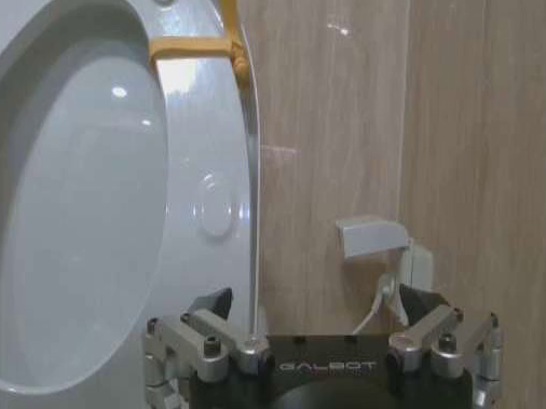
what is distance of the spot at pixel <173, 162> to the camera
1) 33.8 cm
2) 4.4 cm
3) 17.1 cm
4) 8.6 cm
1) 33.8 cm
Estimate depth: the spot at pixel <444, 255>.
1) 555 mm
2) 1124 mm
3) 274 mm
1) 555 mm
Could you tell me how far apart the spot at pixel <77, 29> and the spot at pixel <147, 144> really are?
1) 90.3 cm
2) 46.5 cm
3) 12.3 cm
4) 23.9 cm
3) 12.3 cm
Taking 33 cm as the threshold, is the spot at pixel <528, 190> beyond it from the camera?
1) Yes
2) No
1) Yes
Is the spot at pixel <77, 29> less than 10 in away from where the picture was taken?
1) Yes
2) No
2) No
